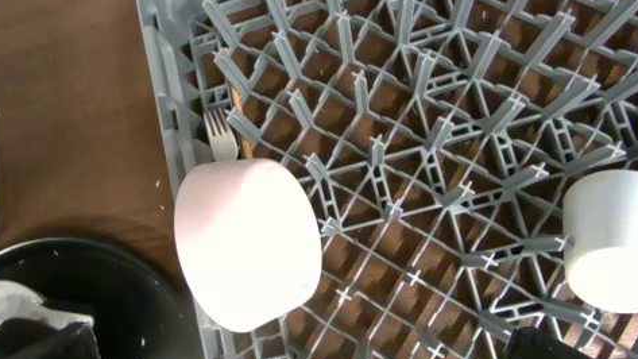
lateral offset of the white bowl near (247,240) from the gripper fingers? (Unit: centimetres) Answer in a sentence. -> For the fingers to line up with the white bowl near (247,240), the hand should shift 3.2 cm left.
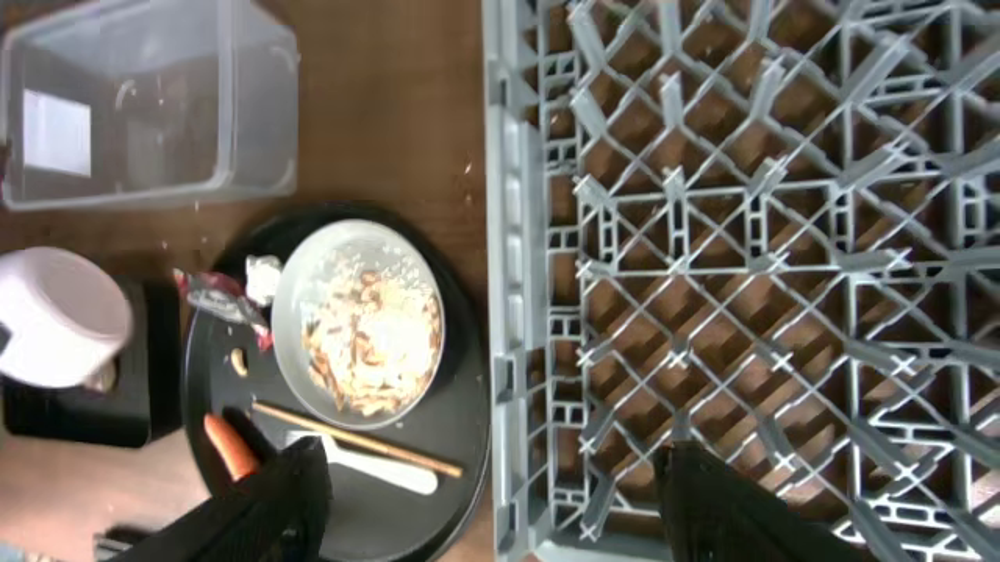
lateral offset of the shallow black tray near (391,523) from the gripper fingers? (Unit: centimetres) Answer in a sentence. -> For the fingers to line up with the shallow black tray near (391,523), the hand should shift 9.7 cm left.
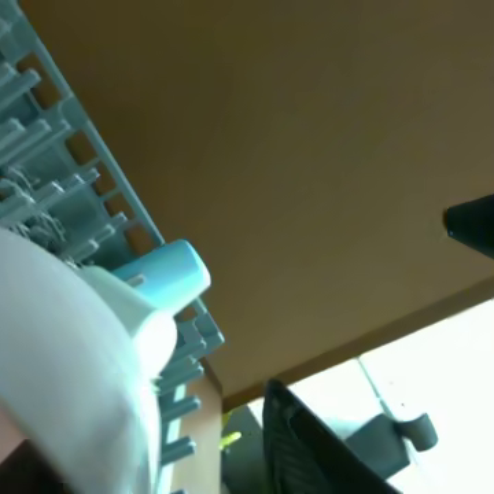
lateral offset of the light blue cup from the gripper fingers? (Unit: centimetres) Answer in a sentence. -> For the fingers to line up with the light blue cup, the hand should shift 1.8 cm left.
